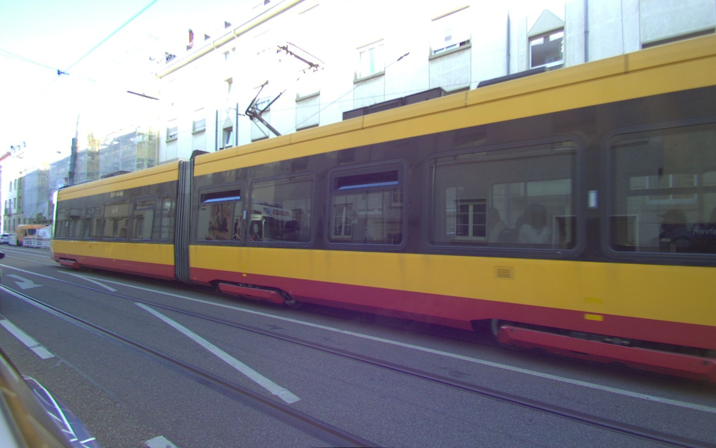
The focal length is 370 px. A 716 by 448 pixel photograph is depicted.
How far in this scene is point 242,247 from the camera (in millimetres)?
7544

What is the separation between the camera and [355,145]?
5.84m

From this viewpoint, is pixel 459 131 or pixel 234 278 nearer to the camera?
pixel 459 131

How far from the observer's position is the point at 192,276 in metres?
8.87

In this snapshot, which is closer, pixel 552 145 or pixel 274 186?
pixel 552 145

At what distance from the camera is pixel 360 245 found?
5.63 m

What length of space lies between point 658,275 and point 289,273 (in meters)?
5.07

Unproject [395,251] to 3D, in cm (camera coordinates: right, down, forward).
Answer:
(61, 40, 526)

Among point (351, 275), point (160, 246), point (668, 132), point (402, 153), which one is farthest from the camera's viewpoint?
point (160, 246)

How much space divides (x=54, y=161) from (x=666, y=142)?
55736 millimetres

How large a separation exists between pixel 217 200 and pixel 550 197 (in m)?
6.80

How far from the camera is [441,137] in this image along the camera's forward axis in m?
4.97

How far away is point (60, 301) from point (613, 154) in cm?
1083

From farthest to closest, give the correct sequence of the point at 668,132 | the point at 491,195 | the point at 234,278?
the point at 234,278
the point at 491,195
the point at 668,132

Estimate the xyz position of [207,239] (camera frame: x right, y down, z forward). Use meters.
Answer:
(-3.23, 0.36, 8.32)

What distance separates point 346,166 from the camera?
5833mm

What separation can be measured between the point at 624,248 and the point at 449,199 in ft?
6.21

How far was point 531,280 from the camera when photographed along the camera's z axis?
13.5 ft

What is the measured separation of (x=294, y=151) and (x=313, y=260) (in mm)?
1979

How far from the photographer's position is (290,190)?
9867 mm

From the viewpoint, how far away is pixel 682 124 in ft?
11.4

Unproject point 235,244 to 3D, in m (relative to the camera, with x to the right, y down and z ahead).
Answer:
(-2.39, 0.43, 7.64)

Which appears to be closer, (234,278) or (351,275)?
(351,275)
